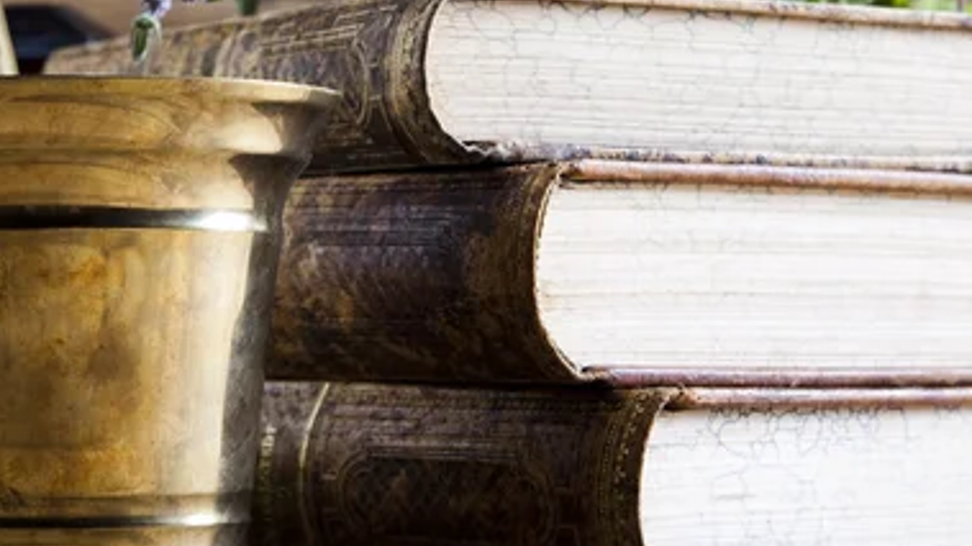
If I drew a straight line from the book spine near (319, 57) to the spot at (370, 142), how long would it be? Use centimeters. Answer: Just about 2.4 centimeters.
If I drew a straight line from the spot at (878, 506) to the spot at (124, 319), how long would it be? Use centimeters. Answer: Just about 20.7 centimeters.
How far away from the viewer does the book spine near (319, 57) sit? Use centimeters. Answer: Roughly 81.5 centimeters.
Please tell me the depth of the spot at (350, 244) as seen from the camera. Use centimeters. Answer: That's 82.6 centimeters.
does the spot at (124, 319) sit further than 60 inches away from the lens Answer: Nope.
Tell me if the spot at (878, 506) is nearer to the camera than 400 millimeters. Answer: Nope.
